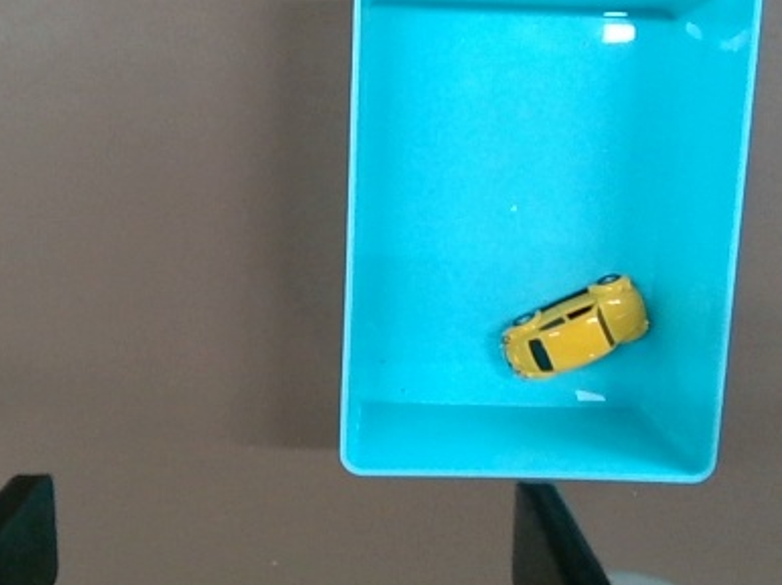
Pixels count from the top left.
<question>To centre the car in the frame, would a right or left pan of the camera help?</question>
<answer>right</answer>
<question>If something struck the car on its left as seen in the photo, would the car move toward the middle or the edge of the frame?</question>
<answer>the edge</answer>
